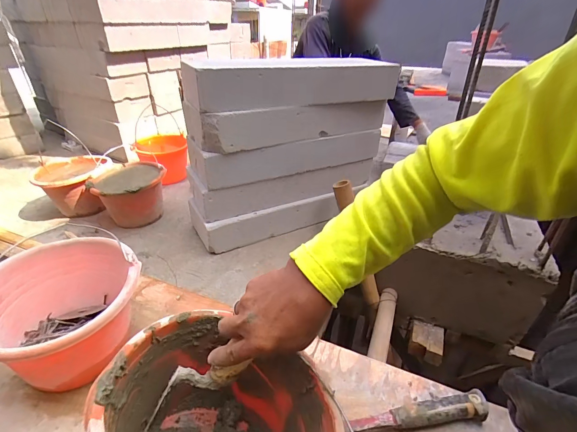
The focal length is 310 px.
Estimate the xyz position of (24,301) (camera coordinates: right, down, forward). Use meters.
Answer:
(-0.463, 0.150, 0.542)

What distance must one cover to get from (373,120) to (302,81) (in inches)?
11.60

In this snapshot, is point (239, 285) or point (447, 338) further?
point (447, 338)

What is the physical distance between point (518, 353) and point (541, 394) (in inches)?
47.48

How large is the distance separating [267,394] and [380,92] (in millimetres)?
832

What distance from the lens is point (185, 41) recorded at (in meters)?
1.75

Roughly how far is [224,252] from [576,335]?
2.699 ft

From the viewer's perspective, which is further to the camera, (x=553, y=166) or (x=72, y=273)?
(x=72, y=273)

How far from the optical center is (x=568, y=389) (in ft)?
0.54

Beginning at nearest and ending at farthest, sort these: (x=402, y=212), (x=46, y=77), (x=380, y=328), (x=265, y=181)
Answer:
(x=402, y=212) < (x=265, y=181) < (x=380, y=328) < (x=46, y=77)

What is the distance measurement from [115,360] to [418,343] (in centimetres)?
99.7

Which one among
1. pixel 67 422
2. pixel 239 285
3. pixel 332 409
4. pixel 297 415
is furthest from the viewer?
pixel 239 285

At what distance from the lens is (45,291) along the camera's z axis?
22.35 inches

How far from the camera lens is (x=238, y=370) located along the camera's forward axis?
34.2cm

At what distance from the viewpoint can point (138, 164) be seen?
1134 millimetres

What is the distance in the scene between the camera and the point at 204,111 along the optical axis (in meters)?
0.75

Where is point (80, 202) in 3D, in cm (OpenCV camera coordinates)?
(-73.2, -4.7, 109.0)

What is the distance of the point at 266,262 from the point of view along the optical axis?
891mm

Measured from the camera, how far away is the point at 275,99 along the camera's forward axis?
2.673 feet

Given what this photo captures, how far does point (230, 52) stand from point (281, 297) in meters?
2.18

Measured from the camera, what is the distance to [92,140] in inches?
66.10

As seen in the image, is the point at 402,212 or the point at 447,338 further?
the point at 447,338

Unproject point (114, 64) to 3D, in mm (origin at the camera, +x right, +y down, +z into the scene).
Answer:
(-821, -717, 1458)
